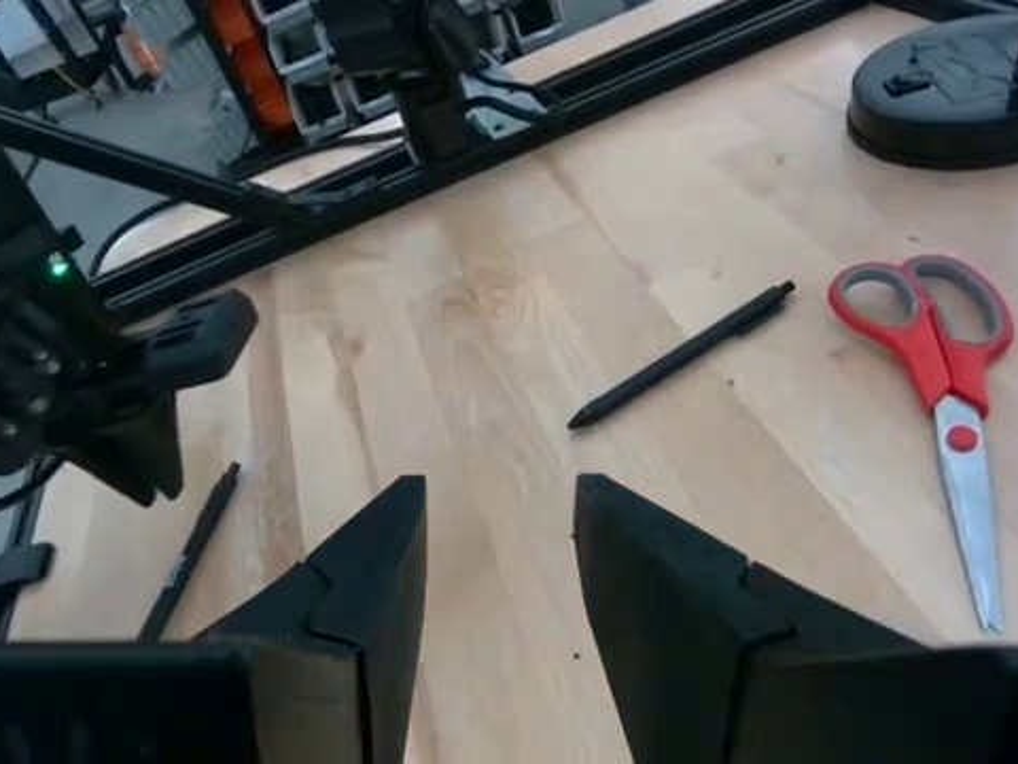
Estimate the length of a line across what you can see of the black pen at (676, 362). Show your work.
True size ≈ 14.5 cm
Edges: (570, 429), (794, 288)
Size in the image = √((794 − 570)² + (429 − 288)²) = 265 px
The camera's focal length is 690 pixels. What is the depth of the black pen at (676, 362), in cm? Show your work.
Distance = focal length × true size ÷ size in the image = 690 × 14.5 ÷ 265 = 37.8 cm
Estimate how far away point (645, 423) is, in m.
0.344
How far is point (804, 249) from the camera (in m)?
0.389
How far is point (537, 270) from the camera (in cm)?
45.5
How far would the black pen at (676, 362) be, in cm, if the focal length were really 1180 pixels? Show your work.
Distance = focal length × true size ÷ size in the image = 1180 × 14.5 ÷ 265 = 64.6 cm
